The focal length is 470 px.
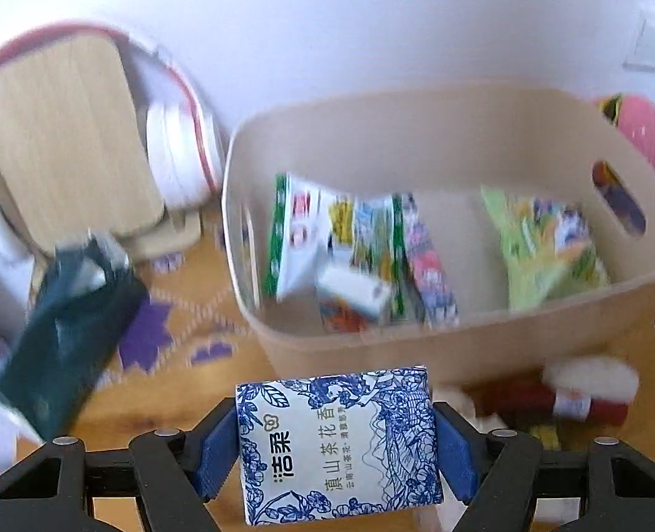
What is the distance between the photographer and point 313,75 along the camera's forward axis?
15.53 inches

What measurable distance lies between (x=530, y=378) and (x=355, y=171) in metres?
0.213

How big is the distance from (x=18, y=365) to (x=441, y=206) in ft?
1.186

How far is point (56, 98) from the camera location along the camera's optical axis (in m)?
0.300

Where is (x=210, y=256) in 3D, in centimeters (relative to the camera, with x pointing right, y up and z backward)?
(-10.2, 0.9, -40.0)

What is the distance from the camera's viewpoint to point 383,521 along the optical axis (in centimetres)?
25.4

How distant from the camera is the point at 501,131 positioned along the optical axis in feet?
1.244

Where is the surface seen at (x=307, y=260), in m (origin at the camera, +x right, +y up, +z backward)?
(-0.013, 0.004, -0.311)

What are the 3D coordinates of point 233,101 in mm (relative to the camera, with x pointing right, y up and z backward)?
(-80, 142, -377)

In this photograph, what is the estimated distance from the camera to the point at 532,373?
303 mm

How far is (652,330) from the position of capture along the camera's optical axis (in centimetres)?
32.7

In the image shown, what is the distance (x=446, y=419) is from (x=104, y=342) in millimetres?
296

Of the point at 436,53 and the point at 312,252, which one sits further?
the point at 436,53

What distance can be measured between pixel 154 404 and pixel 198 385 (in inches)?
1.45

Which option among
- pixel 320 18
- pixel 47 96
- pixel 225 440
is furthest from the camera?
pixel 320 18

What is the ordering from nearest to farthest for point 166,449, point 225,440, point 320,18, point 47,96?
point 166,449, point 225,440, point 47,96, point 320,18

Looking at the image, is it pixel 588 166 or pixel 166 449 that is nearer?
pixel 166 449

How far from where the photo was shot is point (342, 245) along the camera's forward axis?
31.5 cm

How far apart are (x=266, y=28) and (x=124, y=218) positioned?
19.9cm

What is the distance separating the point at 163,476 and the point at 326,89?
388mm

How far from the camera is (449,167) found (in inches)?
15.66

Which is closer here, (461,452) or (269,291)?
(461,452)

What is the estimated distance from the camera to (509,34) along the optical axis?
1.394ft
